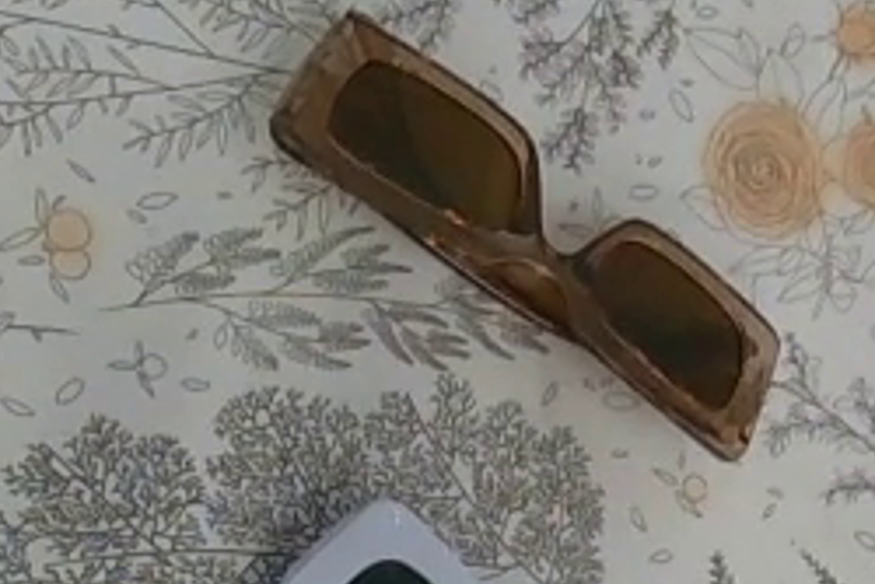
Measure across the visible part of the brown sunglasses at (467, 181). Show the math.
True size ~ 14.3 cm
Edge pixels: (305, 67), (769, 393)
Size in the image = sqrt((769 - 305)**2 + (393 - 67)**2) = 567 px
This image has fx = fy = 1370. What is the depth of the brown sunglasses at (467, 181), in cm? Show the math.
Depth = focal length * true size / size in the image = 1370 * 14.3 / 567 = 34.6 cm
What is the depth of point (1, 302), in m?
0.31
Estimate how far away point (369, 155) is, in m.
0.32
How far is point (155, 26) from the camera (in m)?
0.32
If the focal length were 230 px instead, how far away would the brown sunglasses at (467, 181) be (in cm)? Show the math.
Depth = focal length * true size / size in the image = 230 * 14.3 / 567 = 5.8 cm
